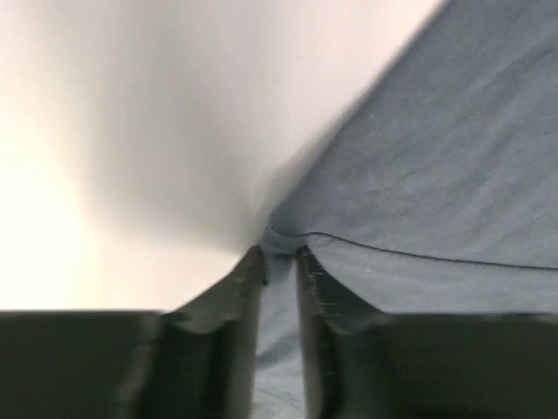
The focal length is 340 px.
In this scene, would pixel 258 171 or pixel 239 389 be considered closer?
pixel 239 389

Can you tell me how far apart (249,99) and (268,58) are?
0.015 m

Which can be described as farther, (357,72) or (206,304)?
(357,72)

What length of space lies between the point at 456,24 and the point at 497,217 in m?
0.087

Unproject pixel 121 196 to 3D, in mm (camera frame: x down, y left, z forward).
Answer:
(-7, 62, 134)

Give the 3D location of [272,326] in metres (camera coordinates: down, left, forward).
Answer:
(0.062, 0.003, 0.185)

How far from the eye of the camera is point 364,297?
0.174 m

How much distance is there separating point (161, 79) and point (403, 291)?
148 mm

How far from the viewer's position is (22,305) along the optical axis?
162mm

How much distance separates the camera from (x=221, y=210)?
141mm

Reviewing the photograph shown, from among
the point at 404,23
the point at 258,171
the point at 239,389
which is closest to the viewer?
the point at 239,389

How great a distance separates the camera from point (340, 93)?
0.386 feet

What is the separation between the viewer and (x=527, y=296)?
0.590 ft

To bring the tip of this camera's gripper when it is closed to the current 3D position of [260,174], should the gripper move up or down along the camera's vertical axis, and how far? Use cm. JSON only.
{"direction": "up", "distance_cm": 3.3}

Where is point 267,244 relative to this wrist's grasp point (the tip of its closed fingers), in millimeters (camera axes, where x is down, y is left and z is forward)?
(-4, 3, 4)

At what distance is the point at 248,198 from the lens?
0.138m

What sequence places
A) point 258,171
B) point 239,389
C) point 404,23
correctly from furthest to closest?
point 258,171 > point 404,23 > point 239,389

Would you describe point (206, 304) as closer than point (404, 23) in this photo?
Yes

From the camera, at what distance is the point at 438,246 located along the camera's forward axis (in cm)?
15.8

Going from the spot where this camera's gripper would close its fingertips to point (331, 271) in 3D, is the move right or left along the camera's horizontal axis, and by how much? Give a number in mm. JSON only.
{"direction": "right", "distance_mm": 28}

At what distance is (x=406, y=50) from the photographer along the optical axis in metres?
0.112

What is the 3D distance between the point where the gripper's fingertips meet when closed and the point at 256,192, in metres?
0.030

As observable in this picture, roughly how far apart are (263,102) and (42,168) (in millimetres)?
86

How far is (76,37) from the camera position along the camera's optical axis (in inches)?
4.03

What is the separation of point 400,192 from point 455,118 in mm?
35

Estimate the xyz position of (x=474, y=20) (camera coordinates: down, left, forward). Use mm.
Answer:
(-62, -63, 106)

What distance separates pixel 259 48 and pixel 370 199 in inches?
2.89
